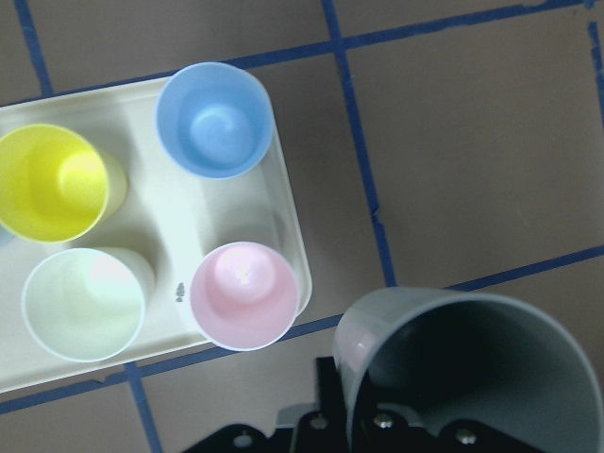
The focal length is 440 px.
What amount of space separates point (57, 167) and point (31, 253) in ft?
0.256

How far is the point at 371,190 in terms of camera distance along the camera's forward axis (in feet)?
1.298

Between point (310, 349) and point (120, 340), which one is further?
point (310, 349)

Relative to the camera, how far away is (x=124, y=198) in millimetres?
353

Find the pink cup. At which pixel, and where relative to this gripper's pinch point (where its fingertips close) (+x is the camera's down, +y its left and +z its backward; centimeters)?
[243, 294], offset (-0.3, 6.2, -19.8)

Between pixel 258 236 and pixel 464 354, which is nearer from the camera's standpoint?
pixel 464 354

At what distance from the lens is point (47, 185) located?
329mm

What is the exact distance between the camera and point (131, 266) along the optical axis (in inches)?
12.66

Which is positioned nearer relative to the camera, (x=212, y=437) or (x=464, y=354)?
(x=212, y=437)

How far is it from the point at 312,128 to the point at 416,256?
0.494ft

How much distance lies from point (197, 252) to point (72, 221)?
99 millimetres

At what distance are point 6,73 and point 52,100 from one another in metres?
0.042

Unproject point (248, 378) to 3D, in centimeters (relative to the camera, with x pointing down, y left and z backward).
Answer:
(13.6, 5.0, -39.4)

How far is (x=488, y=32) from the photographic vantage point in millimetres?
398

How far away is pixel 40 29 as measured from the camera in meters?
0.350

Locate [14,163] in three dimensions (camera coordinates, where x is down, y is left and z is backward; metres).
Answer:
(-0.045, 0.199, -0.300)

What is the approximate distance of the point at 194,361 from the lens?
385mm

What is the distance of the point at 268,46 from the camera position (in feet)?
1.227
